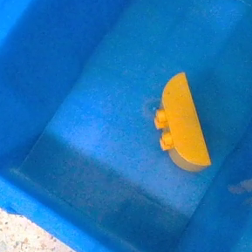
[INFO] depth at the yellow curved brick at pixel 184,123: 22 centimetres
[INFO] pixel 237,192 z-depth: 17 centimetres
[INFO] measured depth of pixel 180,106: 22 centimetres
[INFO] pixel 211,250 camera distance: 16 centimetres
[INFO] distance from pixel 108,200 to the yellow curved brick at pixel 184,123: 8 centimetres
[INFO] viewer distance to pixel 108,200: 24 centimetres
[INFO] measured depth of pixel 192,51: 27 centimetres
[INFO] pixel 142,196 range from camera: 24 centimetres
